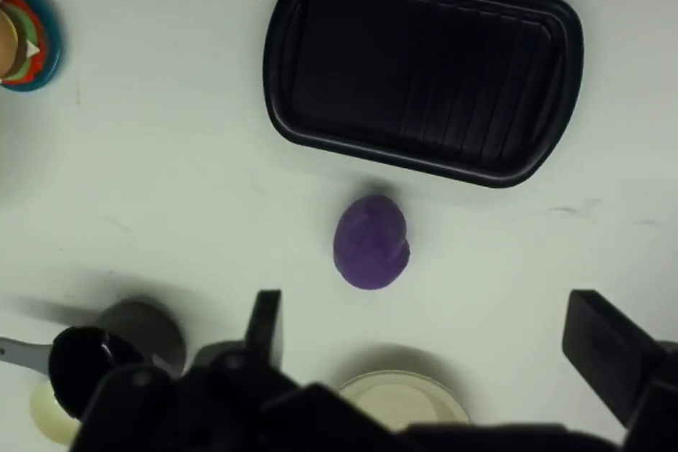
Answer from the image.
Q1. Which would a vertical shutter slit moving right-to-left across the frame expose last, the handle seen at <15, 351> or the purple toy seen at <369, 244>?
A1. The handle.

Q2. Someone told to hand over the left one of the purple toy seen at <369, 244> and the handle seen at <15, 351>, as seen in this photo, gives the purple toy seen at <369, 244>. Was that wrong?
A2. Yes.

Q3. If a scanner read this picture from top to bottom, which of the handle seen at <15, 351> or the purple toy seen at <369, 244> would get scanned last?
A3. The handle.

